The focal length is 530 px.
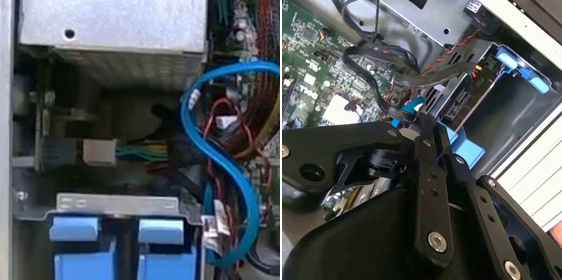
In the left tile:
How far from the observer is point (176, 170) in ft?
0.924

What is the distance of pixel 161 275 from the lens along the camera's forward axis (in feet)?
0.627

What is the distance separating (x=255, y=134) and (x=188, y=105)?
0.056m

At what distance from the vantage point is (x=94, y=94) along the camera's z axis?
275 millimetres

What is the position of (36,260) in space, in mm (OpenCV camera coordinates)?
(-42, 50, 219)

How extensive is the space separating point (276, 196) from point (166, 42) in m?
0.172

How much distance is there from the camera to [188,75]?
237mm

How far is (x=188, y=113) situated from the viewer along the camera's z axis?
232mm

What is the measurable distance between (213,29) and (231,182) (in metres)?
0.099

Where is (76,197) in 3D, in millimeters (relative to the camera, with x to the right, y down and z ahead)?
(-22, 21, 193)

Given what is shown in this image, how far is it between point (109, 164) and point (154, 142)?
0.092 ft

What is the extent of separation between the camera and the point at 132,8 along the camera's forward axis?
0.184m

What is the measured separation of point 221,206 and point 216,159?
0.190 ft

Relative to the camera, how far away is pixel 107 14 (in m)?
0.184

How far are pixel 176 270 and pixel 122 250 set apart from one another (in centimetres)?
2.4

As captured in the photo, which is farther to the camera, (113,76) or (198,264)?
(113,76)

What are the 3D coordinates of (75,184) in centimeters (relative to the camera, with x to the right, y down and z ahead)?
(-2.8, 2.0, 23.7)

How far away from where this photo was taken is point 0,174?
189mm

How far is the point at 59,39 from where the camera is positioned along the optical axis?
7.26 inches

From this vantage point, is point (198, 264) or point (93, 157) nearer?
point (198, 264)
